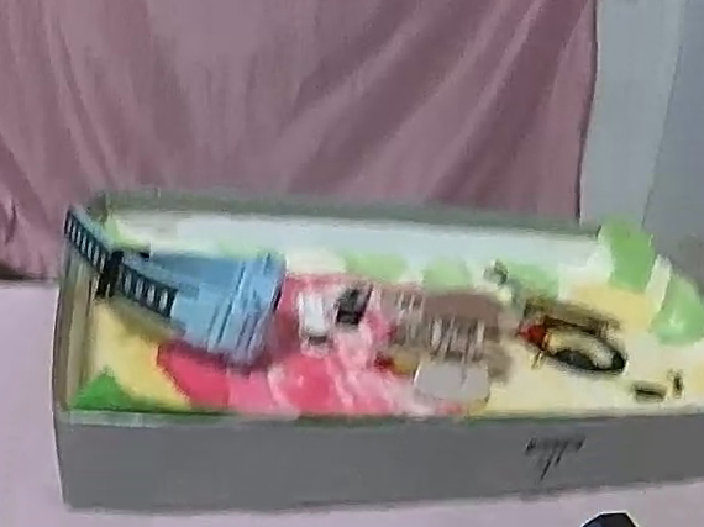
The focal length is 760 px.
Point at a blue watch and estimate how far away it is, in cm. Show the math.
Location: (219, 302)
Endpoints: (94, 273), (273, 313)
Span in the image = sqrt((273 - 94)^2 + (313 - 273)^2) = 183 px
Real span: about 7.6 cm
Depth = focal length * real span / span in the image = 760 * 7.6 / 183 = 31.6 cm
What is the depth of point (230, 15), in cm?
120.1
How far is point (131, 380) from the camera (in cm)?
30.2
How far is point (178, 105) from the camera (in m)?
1.260
